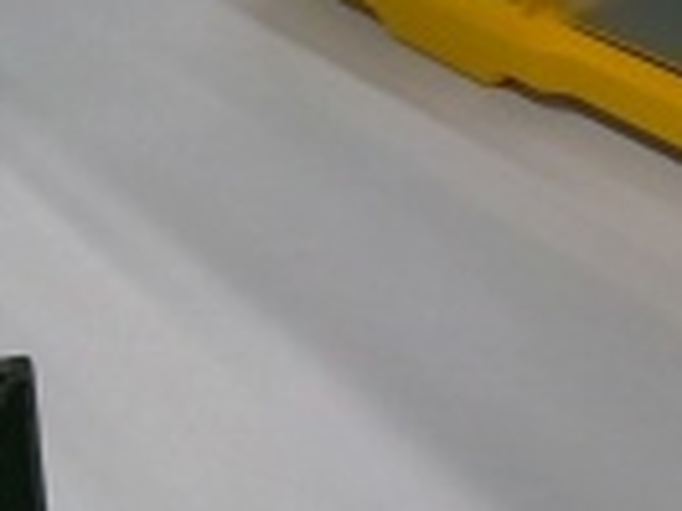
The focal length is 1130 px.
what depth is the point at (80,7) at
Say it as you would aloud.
Forty-five centimetres
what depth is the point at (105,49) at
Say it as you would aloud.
Forty-two centimetres
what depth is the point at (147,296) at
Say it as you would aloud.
Thirty-one centimetres
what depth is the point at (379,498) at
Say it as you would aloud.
Twenty-four centimetres
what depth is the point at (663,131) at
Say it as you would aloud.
Thirty-one centimetres
